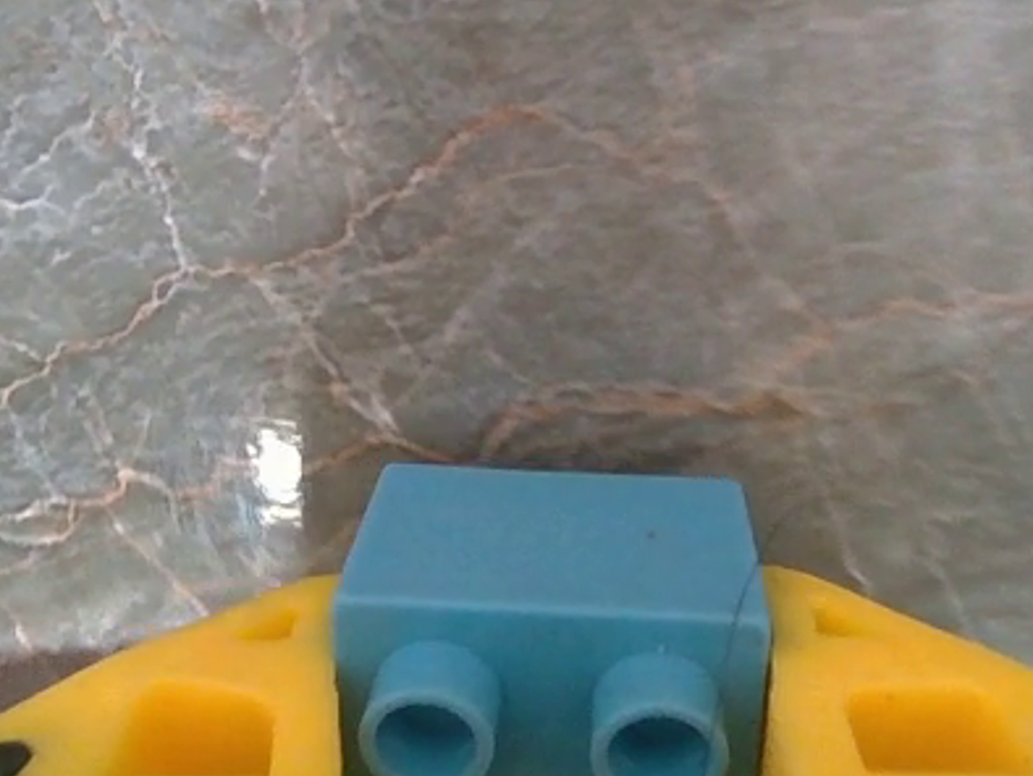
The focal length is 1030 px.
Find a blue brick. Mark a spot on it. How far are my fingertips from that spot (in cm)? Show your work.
Where the fingertips would meet: at (568, 628), depth ≈ 9.3 cm
Blue brick: at (549, 638), depth ≈ 6.9 cm
Ahead = object depth − fingertip depth = 6.9 − 9.3 = -2.4 cm
Right of the fingertips ≈ -0.1 cm
Down from the fingertips ≈ -0.8 cm
Distance = √(ahead² + right² + down²) = √((-2.4)² + (-0.1)² + (-0.8)²) = 2.5 cm
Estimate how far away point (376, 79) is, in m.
0.086
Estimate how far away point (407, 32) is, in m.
0.085
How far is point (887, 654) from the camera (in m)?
0.075
